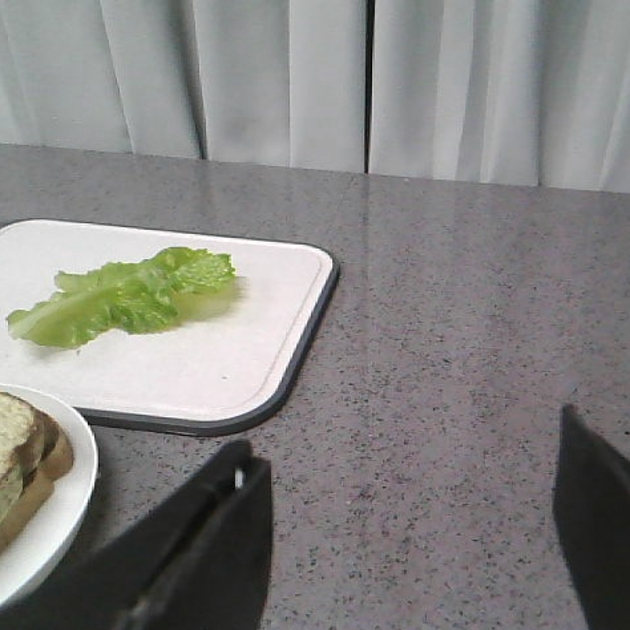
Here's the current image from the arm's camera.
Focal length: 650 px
**To spot the ruffled bright green lettuce leaf near the end of an edge-to-edge sweep of the photo, should the sweep begin at the left or right edge?**
right

**Suppose a robot must pull the ruffled bright green lettuce leaf, not push it, so it ends up further off-centre in the image. Which side of the ruffled bright green lettuce leaf should the gripper hold, left or right?**
left

